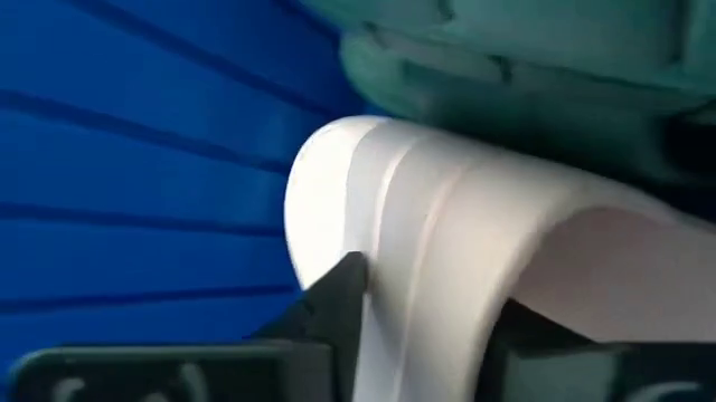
Between the spot at column 345, row 217 and the spot at column 182, row 310, the one closer to the camera is the spot at column 345, row 217.
Along the camera's viewing axis, the spot at column 17, row 82 is 93mm out.
From the lens, the spot at column 219, row 48 is about 123mm away.
The estimated depth of the spot at column 25, row 199 from the camera is 102mm.
The image puts the spot at column 111, row 222 at a depth of 119mm.
The camera is separated from the spot at column 119, row 199 by 119mm.
The actual distance between the spot at column 111, row 222 and the spot at column 345, row 217 is close to 78mm.
